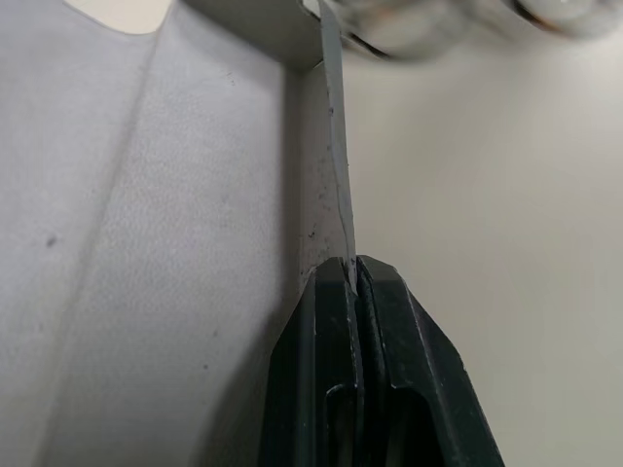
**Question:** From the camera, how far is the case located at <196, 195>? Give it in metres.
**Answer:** Roughly 0.106 metres

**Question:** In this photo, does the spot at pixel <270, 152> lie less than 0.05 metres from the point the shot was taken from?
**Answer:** No

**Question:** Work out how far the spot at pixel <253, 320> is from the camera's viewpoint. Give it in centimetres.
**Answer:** Roughly 9.5 centimetres

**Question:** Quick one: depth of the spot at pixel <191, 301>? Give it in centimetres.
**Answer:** Roughly 9.0 centimetres

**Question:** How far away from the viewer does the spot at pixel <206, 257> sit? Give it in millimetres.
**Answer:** Roughly 98 millimetres

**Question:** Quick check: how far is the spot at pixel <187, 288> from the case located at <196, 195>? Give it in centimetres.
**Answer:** Roughly 2.8 centimetres

